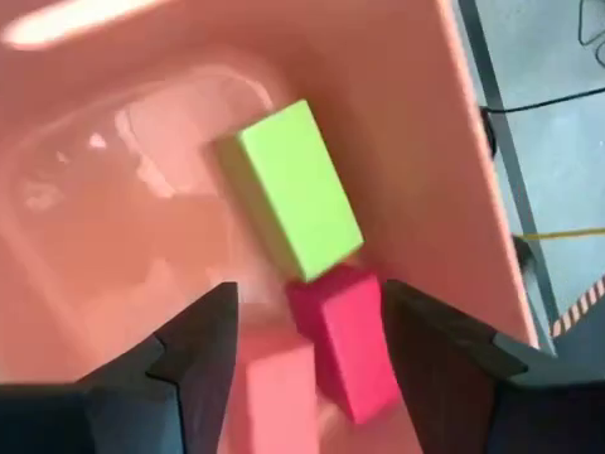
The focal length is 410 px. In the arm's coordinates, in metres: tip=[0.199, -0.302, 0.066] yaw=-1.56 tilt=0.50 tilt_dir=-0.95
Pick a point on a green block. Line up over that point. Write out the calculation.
Green block: pixel (289, 187)
Going straight down, the gripper lands at: (225, 261)
Gap right in the image ≈ 0.013 m
Gap up in the image ≈ 0.030 m
Image right, in the arm's axes = (cos(yaw), sin(yaw)) = (cos(-1.56), sin(-1.56)) = (0.011, -1.000)
Image up, in the arm's axes = (-sin(yaw), cos(yaw)) = (1.000, 0.011)
Move = gap right × image right + gap up × image up = 0.013 × (0.011, -1.000) + 0.030 × (1.000, 0.011) = (0.030, -0.013) m
New position = tip + move = (0.199, -0.302) + (0.030, -0.013) = (0.229, -0.315) m
Distance to move = √(0.030² + (-0.013)²) = 0.033 m
Already lined up (within 0.02 m)? 0.033 ≥ 0.02, so no
